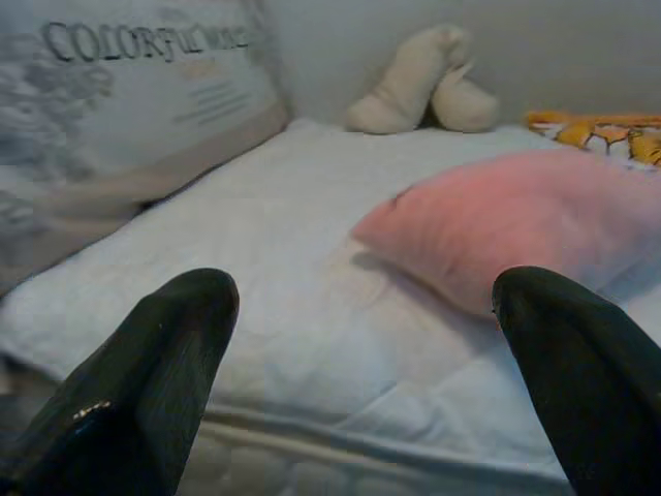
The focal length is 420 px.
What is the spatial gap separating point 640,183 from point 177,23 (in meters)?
0.880

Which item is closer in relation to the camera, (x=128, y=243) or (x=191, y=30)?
(x=128, y=243)

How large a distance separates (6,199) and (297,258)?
1.163 feet

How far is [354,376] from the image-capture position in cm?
38.5

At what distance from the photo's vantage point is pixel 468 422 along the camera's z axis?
0.352m

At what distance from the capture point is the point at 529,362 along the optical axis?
0.090 meters

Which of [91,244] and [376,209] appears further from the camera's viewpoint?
[91,244]

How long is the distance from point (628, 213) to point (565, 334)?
1.333 ft

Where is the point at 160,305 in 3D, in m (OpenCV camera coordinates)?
(-0.031, 0.010, 0.076)

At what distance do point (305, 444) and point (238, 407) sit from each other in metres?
0.070

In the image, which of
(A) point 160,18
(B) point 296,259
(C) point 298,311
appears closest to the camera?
(C) point 298,311

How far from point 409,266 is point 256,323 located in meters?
0.168

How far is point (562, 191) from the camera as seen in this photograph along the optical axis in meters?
0.391

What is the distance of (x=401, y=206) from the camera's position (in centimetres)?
45.5

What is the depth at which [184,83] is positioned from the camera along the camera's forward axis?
86.9 centimetres

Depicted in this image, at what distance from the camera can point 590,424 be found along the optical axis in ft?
0.228

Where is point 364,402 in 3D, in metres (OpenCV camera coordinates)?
(0.026, 0.136, 0.373)

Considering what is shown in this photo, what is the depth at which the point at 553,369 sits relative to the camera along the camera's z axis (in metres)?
0.080

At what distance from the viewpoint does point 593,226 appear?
38.1cm

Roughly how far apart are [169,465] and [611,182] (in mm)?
471

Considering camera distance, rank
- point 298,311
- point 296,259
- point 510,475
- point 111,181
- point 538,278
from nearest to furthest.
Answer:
point 538,278 → point 510,475 → point 298,311 → point 296,259 → point 111,181

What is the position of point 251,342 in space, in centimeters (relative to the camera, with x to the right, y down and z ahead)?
(-8.3, 9.3, 41.8)

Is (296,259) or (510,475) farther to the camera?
(296,259)
